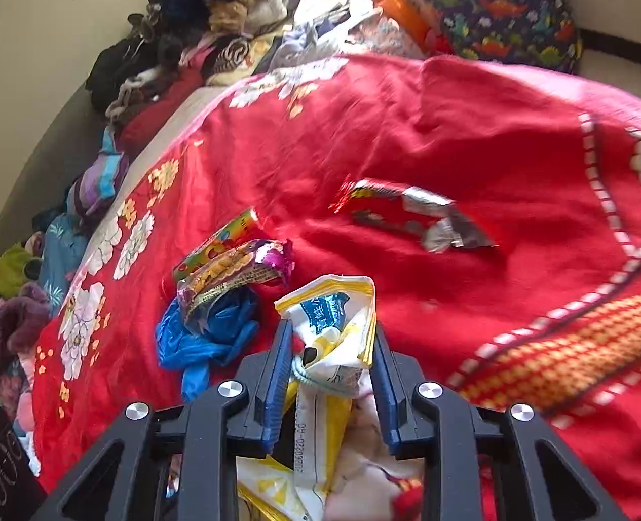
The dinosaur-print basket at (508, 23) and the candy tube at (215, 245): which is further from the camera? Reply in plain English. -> When the dinosaur-print basket at (508, 23) and the candy tube at (215, 245) are compared by camera distance, the farther is the dinosaur-print basket.
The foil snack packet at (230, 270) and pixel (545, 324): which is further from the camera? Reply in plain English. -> When the foil snack packet at (230, 270) and pixel (545, 324) are compared by camera distance, the farther is the foil snack packet at (230, 270).
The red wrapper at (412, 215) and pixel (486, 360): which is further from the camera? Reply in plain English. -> When the red wrapper at (412, 215) and pixel (486, 360) are compared by camera distance, the farther is the red wrapper at (412, 215).
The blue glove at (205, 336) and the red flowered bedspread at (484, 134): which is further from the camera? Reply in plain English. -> When the blue glove at (205, 336) and the red flowered bedspread at (484, 134) are compared by camera distance, the farther is the blue glove.
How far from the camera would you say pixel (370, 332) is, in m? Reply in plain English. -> Along the camera's viewing axis, pixel (370, 332) is 0.102 m out.
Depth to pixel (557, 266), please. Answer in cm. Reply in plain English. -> Pixel (557, 266) lies at roughly 11.1 cm from the camera.
